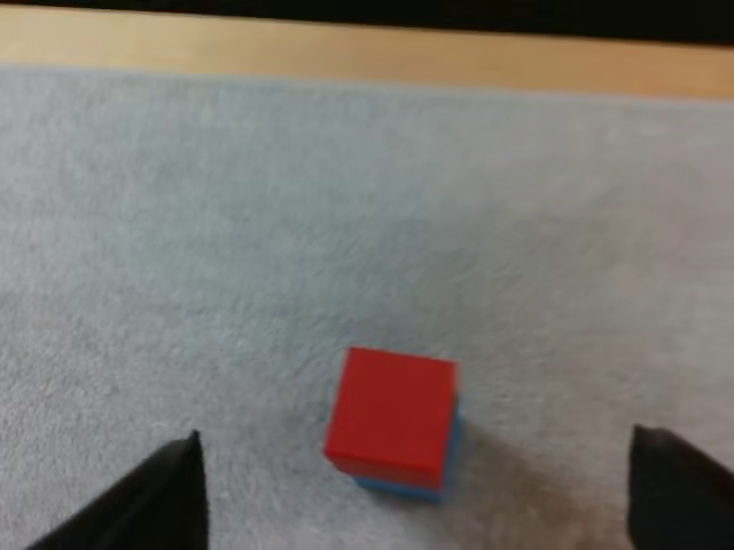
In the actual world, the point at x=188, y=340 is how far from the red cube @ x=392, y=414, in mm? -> 146 mm
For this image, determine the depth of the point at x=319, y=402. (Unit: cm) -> 32.2 cm
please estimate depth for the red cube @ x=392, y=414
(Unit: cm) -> 23.6 cm
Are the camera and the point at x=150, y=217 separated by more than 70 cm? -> no
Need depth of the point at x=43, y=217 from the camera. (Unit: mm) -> 387 mm
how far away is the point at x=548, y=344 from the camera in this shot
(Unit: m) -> 0.319 m
